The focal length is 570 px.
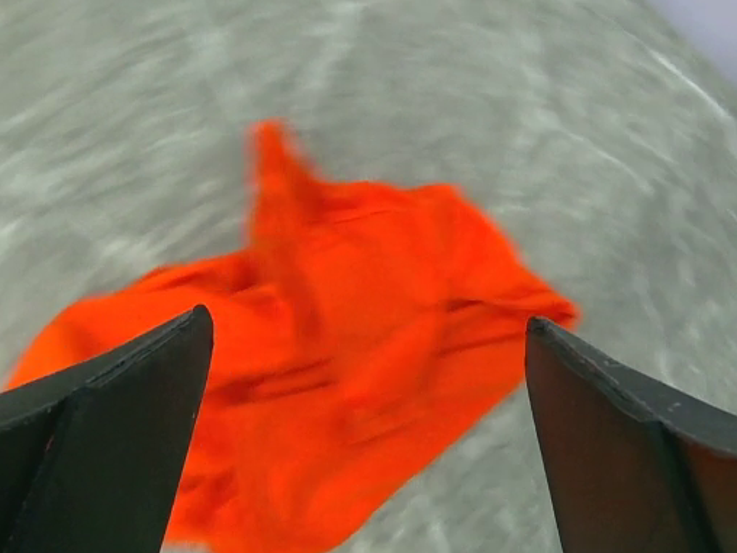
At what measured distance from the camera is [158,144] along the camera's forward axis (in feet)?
1.422

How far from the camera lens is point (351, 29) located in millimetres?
478

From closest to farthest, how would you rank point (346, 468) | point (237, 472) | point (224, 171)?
point (237, 472), point (346, 468), point (224, 171)

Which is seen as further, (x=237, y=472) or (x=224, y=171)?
(x=224, y=171)

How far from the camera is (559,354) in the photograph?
0.120 meters

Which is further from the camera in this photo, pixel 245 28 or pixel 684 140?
pixel 684 140

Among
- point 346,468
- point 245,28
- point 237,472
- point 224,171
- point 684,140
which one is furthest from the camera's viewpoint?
point 684,140

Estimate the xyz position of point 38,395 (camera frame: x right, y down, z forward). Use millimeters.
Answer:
(-52, 19, 92)

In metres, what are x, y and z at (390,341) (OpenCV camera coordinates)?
(0.016, 0.044, 0.390)

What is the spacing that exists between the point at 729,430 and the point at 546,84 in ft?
1.537

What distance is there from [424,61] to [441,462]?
0.325 m

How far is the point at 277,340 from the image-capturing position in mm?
355

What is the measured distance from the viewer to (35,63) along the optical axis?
1.430ft

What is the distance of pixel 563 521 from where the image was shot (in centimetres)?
11.6

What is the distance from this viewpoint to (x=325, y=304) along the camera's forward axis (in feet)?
1.216

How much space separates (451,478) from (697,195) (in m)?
0.324

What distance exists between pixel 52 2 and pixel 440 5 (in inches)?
12.56

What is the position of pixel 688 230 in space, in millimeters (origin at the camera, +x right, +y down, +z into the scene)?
(276, -40, 475)

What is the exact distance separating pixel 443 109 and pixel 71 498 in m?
0.434

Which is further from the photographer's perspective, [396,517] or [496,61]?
[496,61]

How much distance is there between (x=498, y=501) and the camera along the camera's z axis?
1.325 ft

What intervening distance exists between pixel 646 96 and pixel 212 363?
437 millimetres

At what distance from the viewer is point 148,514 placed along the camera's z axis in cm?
11.6
